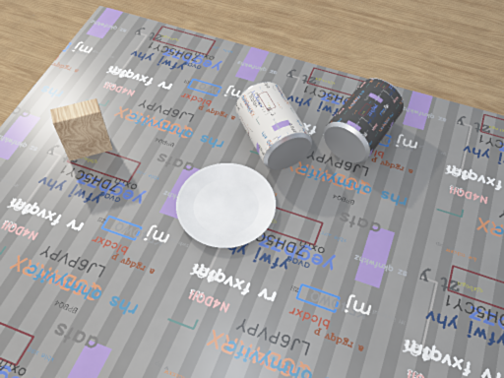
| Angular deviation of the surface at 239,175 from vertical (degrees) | 73 |
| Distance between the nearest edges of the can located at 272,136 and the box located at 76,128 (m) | 0.19 |
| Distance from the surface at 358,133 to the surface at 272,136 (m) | 0.12 |
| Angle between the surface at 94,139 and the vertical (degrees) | 0 |
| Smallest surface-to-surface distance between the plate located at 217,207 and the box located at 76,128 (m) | 0.13 |
